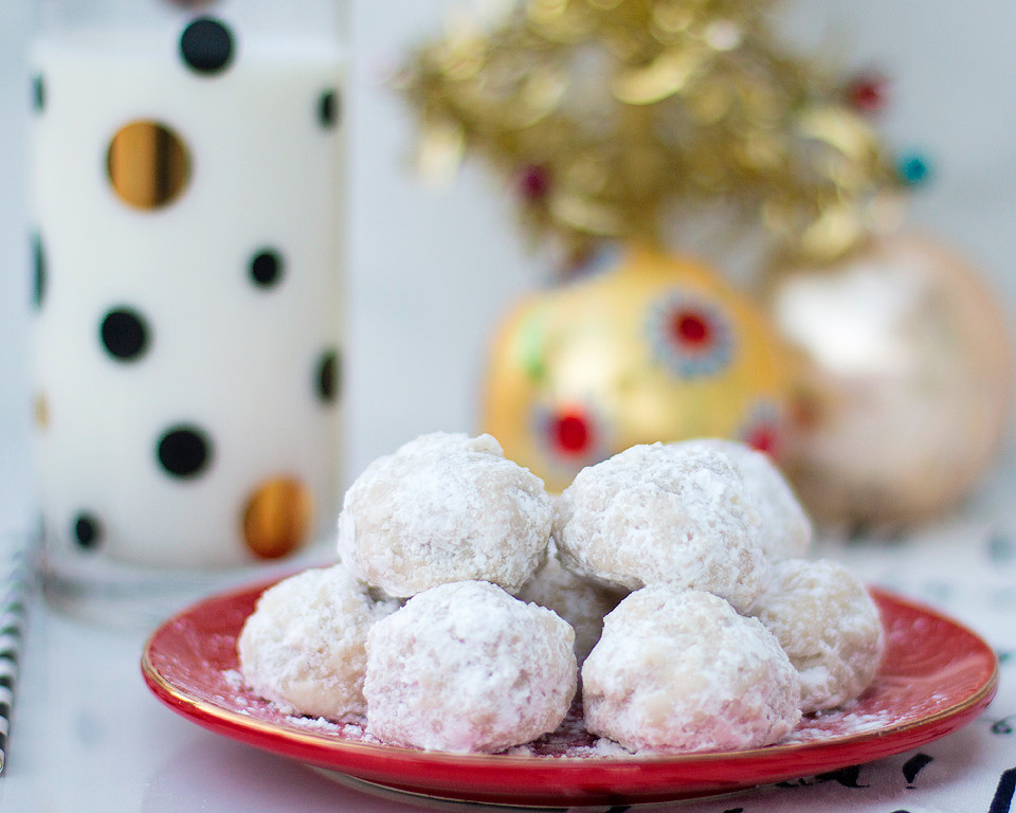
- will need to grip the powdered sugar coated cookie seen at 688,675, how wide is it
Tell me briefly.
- Maybe 3.5 cm.
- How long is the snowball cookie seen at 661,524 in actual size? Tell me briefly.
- About 3.6 cm, I think.
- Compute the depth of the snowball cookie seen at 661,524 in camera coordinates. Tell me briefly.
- Estimated at 29.8 cm.
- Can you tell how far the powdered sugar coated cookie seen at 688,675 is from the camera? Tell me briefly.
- 28.1 cm or so.
